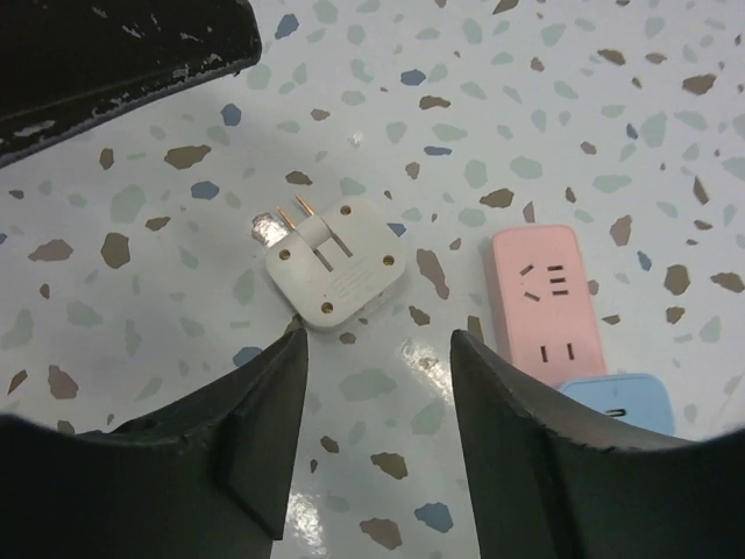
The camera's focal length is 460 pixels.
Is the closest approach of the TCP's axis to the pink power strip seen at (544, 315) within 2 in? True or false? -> False.
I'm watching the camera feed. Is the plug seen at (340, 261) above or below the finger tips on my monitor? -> Above.
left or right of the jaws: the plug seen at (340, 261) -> Left.
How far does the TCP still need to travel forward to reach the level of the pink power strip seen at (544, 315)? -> 1.9 in.
